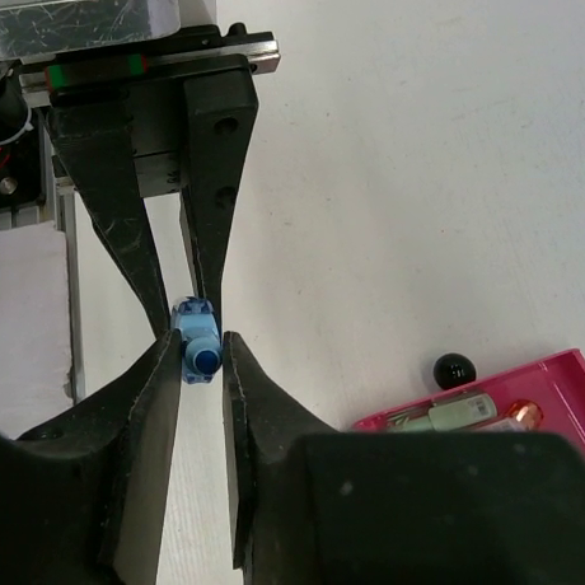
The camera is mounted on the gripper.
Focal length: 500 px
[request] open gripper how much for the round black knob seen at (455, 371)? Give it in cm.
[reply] 2.9
